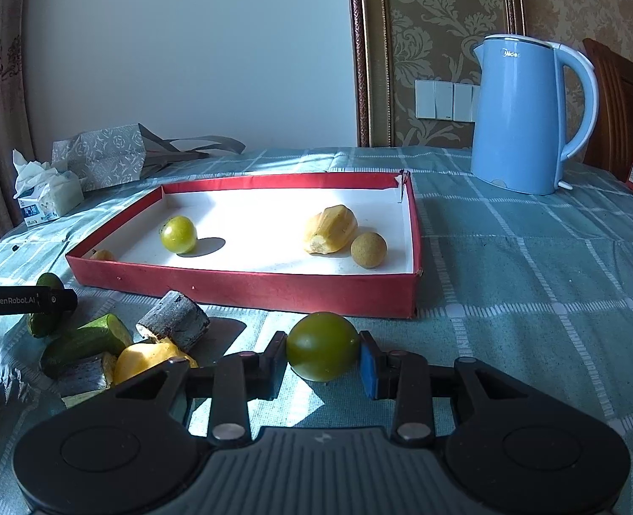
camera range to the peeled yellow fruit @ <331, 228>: 25.4cm
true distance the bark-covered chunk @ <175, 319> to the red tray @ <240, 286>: 4.8cm
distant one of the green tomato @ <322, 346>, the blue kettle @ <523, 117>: the blue kettle
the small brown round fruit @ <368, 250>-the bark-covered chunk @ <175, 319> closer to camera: the bark-covered chunk
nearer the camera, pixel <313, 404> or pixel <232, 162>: pixel <313, 404>
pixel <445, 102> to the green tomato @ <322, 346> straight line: 67.7cm
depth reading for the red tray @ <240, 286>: 19.8cm
